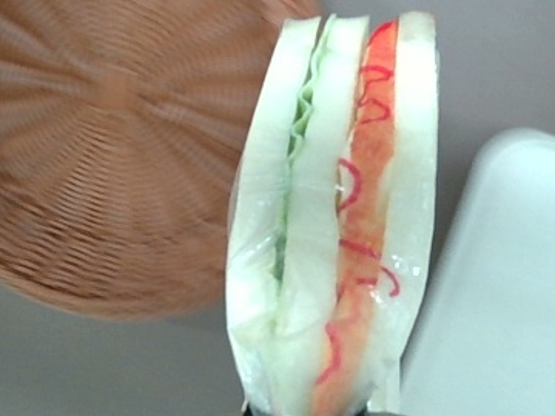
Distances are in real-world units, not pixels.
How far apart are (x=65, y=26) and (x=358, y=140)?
1.072ft

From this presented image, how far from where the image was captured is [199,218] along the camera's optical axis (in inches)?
16.78

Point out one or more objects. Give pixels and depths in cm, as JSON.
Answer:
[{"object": "basket", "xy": [65, 77], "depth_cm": 42.4}, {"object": "sandwich", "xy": [335, 233], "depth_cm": 13.9}]

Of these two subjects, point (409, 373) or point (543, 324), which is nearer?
point (543, 324)

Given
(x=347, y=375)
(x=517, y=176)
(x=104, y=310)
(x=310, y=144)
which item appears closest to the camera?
(x=347, y=375)

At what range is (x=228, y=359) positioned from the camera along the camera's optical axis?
467mm

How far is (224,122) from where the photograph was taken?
407 mm

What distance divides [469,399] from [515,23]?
0.270 meters

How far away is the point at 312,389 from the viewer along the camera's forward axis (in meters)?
0.125

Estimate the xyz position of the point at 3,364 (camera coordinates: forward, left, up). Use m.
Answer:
(0.511, 0.214, -0.124)

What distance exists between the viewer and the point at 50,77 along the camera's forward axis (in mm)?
427

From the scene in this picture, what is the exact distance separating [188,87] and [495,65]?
0.202 metres

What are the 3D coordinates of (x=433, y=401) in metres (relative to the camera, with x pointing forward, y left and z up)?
(0.438, -0.117, -0.145)

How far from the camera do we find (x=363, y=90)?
16.0 centimetres

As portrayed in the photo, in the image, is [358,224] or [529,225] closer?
[358,224]

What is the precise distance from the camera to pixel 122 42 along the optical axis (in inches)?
16.11

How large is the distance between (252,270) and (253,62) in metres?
0.273

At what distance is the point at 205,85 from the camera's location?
0.403m
